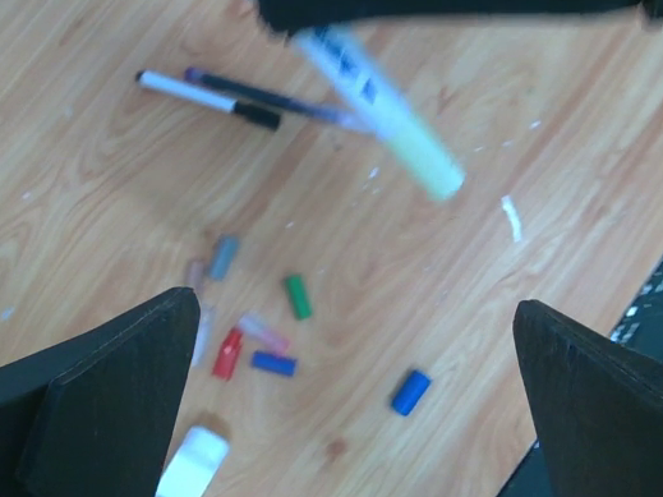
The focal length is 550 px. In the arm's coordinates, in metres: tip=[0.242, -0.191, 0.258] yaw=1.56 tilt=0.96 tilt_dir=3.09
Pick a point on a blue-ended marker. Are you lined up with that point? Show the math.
Blue-ended marker: at (414, 385)
Where the gripper would land if lowered straight down: (334, 291)
Offset right in the image ≈ 0.057 m
Offset up in the image ≈ -0.064 m
Image right, in the arm's axes = (cos(yaw), sin(yaw)) = (cos(1.56), sin(1.56)) = (0.011, 1.000)
Image up, in the arm's axes = (-sin(yaw), cos(yaw)) = (-1.000, 0.011)
Move = offset right × image right + offset up × image up = 0.057 × (0.011, 1.000) + (-0.064) × (-1.000, 0.011) = (0.065, 0.056) m
Goal = tip + move = (0.242, -0.191) + (0.065, 0.056) = (0.307, -0.135) m
Distance to move = √(0.065² + 0.056²) = 0.086 m
Lined up (within 0.02 m)? 0.086 ≥ 0.02, so no
